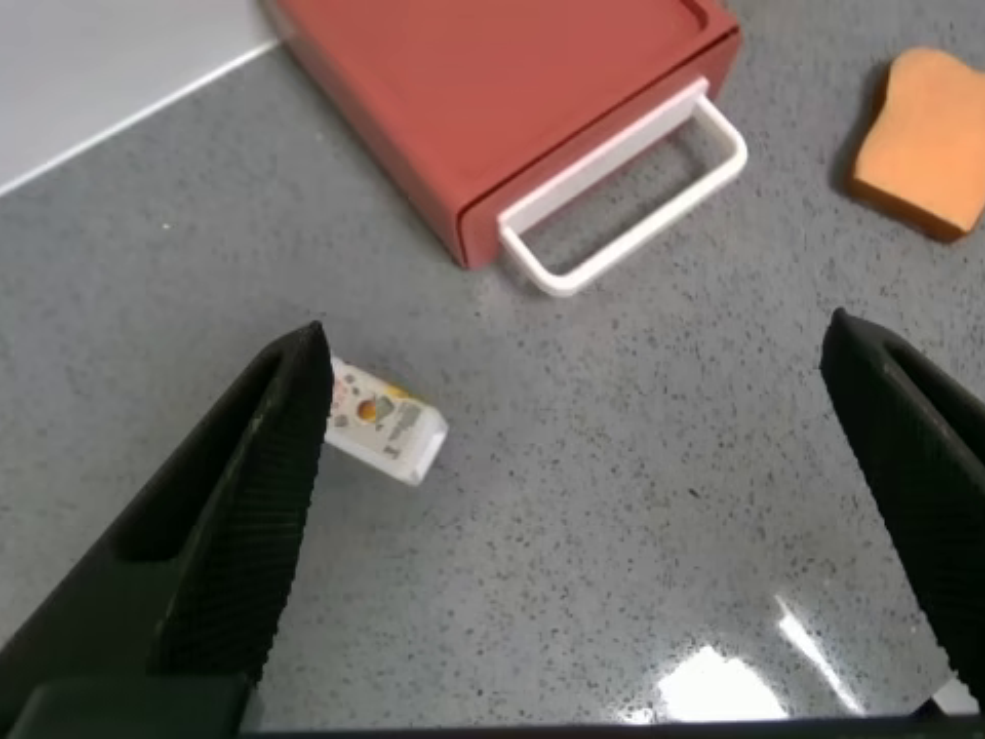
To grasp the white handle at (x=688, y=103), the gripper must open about 58 mm.
